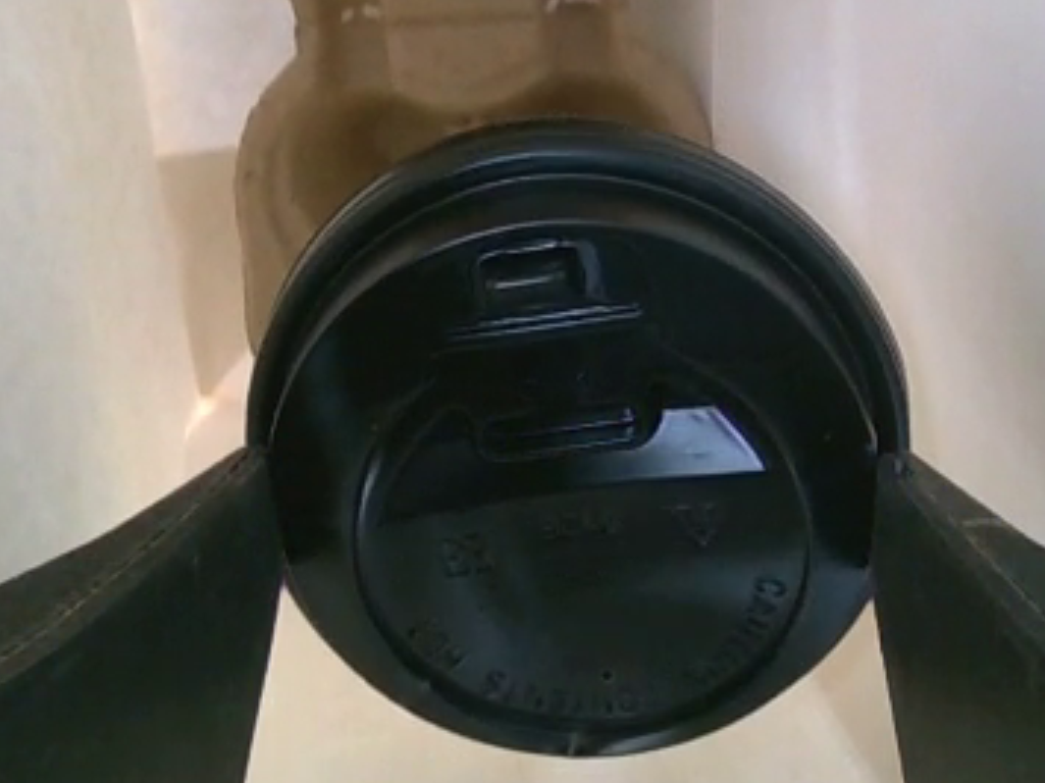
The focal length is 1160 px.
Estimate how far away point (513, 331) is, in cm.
13.0
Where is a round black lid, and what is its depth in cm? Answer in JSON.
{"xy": [581, 392], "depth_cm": 13.3}
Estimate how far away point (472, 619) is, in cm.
14.4
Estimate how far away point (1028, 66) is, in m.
0.23
